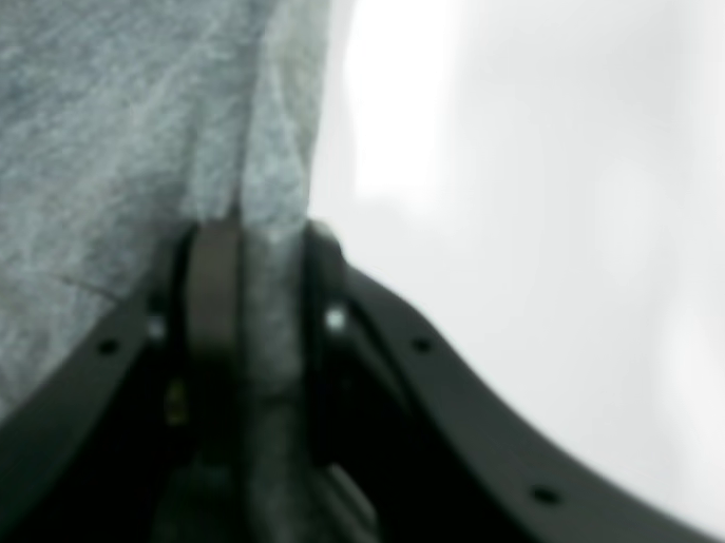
Tell which is farther away: the surface at (147,16) or the surface at (417,138). Reply in plain English.
Answer: Of the surface at (147,16) and the surface at (417,138), the one farther from the camera is the surface at (417,138).
What's the range from the camera to the surface at (243,167)? Reply in plain English.
Answer: The surface at (243,167) is at a depth of 0.109m.
I want to know how far the surface at (388,114) is from the camera. Reply in plain English.
Answer: The surface at (388,114) appears at a camera distance of 0.152m.
If I'm looking through this camera, how far away is the surface at (598,63)? Reply in plain English.
Answer: Along the camera's viewing axis, the surface at (598,63) is 0.144m out.
